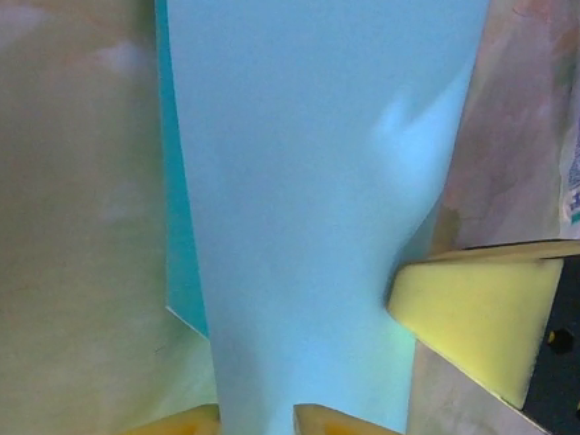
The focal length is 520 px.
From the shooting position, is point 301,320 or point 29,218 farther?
point 301,320

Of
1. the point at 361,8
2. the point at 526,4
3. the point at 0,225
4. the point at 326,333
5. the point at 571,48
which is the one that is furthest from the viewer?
the point at 571,48

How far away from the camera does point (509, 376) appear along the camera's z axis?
0.123 metres

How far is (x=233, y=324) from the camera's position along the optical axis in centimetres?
10.3

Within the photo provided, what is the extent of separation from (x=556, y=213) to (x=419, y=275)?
0.473 ft

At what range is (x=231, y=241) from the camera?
0.097 metres

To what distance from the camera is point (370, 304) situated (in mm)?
141

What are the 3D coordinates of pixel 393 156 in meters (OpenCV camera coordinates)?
(0.025, -0.015, 0.132)

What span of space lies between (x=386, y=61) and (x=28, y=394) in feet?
0.321

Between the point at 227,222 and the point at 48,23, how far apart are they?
0.045m

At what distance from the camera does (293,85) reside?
0.330ft

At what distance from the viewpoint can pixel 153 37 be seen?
0.254 ft

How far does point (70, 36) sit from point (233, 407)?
7.8cm

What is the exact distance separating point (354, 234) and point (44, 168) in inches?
3.05

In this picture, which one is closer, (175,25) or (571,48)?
(175,25)

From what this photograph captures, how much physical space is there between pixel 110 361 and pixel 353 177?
68mm

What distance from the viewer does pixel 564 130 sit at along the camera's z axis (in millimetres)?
230

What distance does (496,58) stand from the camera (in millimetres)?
167

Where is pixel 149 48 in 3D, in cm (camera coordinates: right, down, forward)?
(-2.1, -2.5, 7.7)

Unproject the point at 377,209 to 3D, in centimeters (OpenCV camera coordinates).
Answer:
(2.2, -0.2, 13.2)

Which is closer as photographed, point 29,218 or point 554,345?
point 29,218

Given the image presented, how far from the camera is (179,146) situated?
0.085 metres

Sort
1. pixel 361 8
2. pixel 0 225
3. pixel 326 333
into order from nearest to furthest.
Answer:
pixel 0 225 < pixel 361 8 < pixel 326 333
